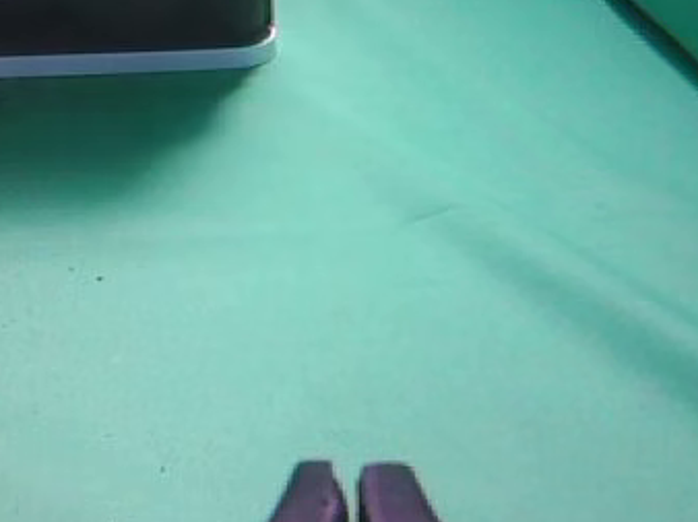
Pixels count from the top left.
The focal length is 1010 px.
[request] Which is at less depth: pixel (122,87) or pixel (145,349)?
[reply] pixel (145,349)
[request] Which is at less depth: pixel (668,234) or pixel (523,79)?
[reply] pixel (668,234)
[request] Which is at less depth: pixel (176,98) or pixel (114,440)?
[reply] pixel (114,440)
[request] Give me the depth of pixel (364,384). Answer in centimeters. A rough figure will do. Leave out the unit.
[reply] 33
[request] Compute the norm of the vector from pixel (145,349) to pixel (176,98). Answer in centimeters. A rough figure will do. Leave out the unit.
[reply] 17
